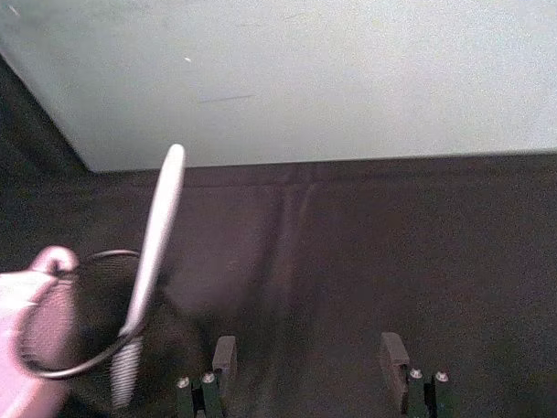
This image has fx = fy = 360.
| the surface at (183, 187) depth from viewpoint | 45.9 centimeters |
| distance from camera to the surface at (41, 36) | 73.8 centimeters |
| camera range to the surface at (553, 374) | 23.7 centimeters |
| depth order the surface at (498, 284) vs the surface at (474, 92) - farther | The surface at (474, 92) |
